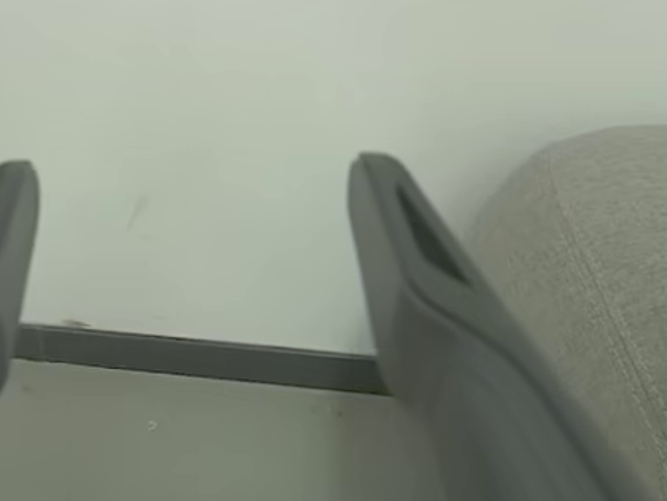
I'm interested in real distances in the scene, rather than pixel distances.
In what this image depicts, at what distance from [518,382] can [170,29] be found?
19.66 inches

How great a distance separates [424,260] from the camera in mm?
96

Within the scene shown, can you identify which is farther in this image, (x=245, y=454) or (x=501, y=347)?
(x=245, y=454)

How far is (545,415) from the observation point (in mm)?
79

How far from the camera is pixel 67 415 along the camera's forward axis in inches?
28.00

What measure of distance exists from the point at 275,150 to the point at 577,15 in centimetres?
21.9

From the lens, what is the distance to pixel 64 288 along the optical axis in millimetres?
695

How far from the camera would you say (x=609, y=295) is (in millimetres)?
400

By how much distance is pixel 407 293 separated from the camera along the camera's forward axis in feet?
0.299

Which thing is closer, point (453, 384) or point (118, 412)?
point (453, 384)

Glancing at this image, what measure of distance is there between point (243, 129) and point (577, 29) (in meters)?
0.230

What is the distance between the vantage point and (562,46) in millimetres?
543

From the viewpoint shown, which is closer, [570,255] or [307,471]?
[570,255]

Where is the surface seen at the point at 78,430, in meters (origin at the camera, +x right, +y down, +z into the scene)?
(-0.225, 0.162, 0.702)

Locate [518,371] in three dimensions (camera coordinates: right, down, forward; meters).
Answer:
(0.017, 0.011, 0.083)

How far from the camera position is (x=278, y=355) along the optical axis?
740mm

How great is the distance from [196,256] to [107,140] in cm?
13.1

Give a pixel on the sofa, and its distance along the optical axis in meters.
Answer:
(628,287), 0.396 meters
